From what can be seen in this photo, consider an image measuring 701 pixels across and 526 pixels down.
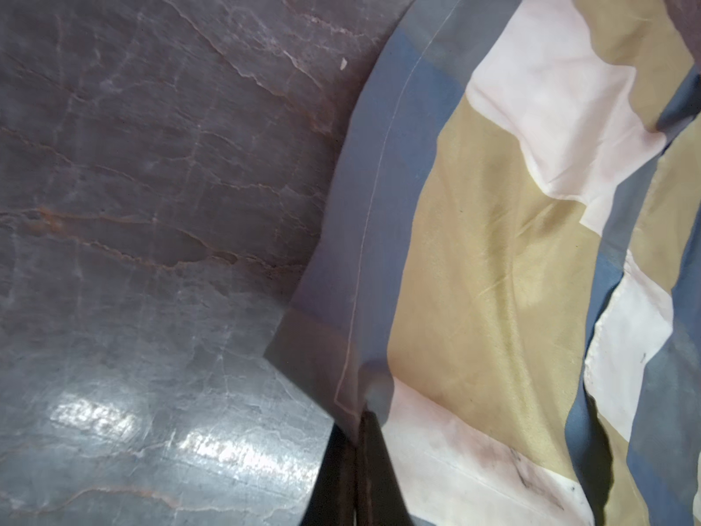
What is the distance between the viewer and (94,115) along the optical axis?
0.123 meters

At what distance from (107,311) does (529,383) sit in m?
0.232

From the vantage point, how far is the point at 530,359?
0.196 metres

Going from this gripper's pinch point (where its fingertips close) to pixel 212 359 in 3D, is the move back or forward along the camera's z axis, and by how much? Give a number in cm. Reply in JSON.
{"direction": "forward", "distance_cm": 4.5}

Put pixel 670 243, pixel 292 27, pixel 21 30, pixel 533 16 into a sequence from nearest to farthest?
1. pixel 21 30
2. pixel 292 27
3. pixel 533 16
4. pixel 670 243

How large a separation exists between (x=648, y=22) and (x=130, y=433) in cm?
45.1

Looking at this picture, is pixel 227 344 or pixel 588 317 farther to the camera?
pixel 588 317

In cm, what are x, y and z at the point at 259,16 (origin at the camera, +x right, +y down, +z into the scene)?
(-4.5, -11.5, 14.6)

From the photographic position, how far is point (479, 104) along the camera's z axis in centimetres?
18.0

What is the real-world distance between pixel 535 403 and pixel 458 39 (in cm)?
22.2

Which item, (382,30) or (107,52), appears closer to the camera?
(107,52)

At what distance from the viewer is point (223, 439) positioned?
143 mm

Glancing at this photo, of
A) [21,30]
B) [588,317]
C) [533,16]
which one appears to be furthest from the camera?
[588,317]

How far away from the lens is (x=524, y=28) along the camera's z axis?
0.192 m

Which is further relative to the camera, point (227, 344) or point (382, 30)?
point (382, 30)

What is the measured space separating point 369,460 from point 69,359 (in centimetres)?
12.9

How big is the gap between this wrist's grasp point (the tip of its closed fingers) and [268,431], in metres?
0.077

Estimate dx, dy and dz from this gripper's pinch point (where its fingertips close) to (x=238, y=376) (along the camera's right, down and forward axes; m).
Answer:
(-0.056, 0.002, 0.050)

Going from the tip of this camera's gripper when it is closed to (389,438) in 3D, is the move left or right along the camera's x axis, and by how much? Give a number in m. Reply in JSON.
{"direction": "right", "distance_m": 0.021}

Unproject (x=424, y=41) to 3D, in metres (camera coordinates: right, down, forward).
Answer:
(0.045, -0.125, 0.175)

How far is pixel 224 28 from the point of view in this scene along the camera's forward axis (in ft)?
0.461

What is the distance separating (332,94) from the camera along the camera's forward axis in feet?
0.527

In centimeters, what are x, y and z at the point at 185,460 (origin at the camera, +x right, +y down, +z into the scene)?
(-7.6, 8.5, 13.8)

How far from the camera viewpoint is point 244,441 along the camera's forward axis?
147 mm

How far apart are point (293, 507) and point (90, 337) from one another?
0.124 m

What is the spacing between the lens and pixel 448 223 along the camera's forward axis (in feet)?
0.571

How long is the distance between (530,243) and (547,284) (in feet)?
0.106
